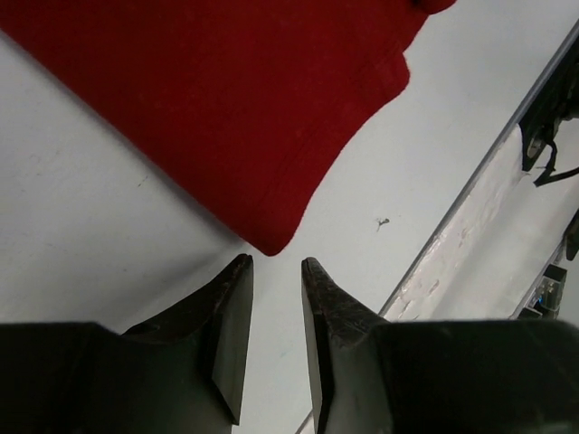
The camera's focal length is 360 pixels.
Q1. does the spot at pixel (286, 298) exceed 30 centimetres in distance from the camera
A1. Nope.

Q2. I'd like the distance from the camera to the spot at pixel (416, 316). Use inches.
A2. Its depth is about 12.7 inches.

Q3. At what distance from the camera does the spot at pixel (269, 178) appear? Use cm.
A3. Close to 15.1 centimetres.

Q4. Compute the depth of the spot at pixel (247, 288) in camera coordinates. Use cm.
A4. The depth is 12.8 centimetres.

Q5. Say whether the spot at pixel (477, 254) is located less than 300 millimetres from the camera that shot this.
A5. Nope.

